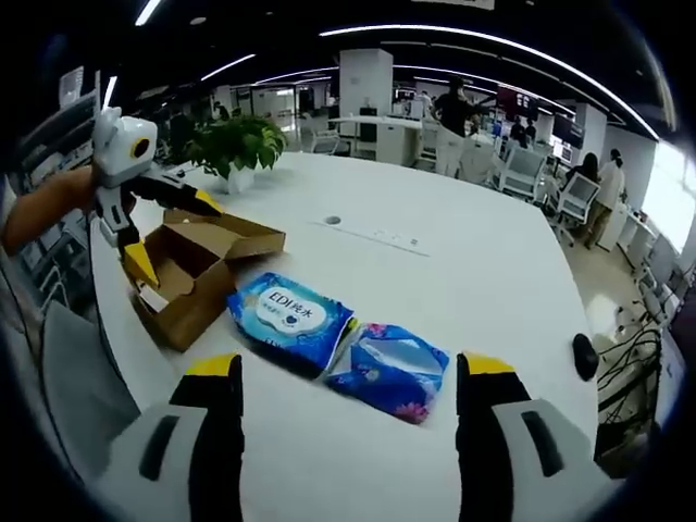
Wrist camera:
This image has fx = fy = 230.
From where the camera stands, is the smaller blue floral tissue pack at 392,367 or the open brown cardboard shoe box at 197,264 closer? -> The smaller blue floral tissue pack, I think.
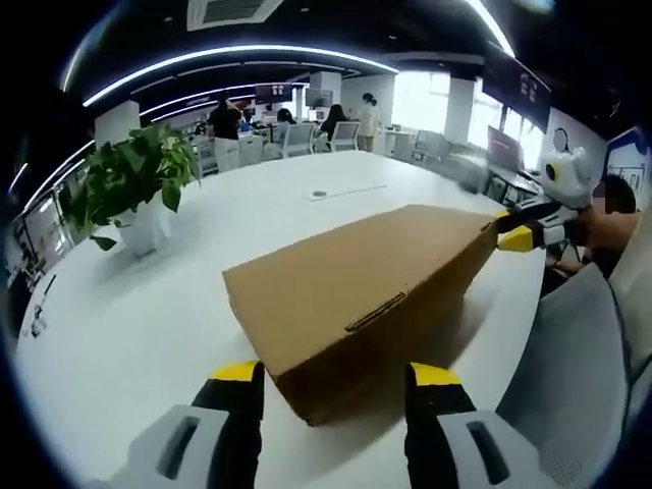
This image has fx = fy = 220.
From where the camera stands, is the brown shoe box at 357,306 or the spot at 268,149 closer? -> The brown shoe box at 357,306, I think.
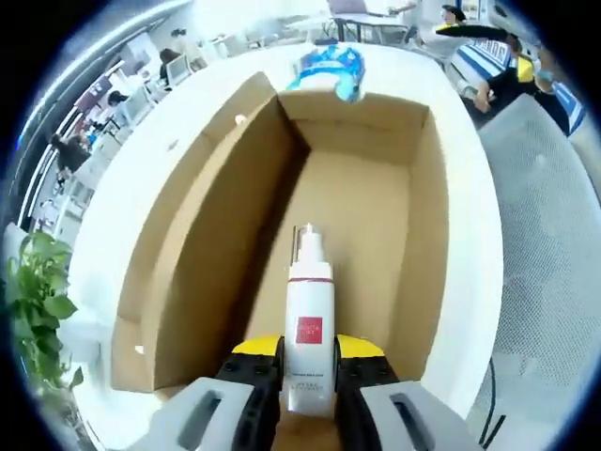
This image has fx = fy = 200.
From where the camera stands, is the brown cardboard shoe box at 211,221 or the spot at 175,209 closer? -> The brown cardboard shoe box at 211,221, I think.
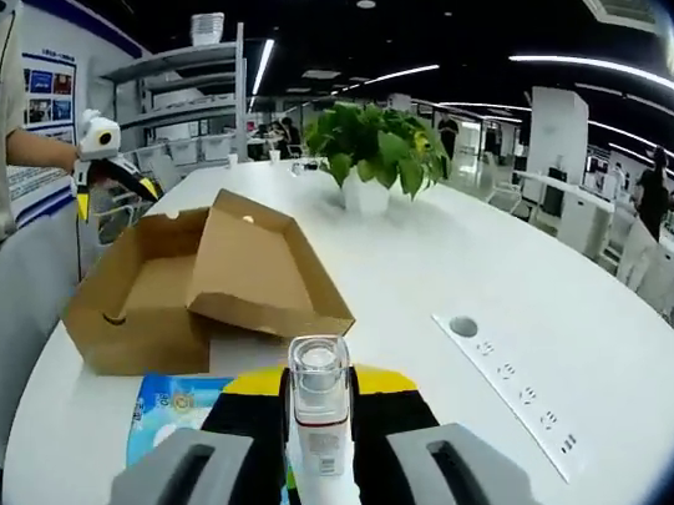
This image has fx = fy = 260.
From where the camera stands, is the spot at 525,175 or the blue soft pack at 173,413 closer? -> The blue soft pack at 173,413, I think.
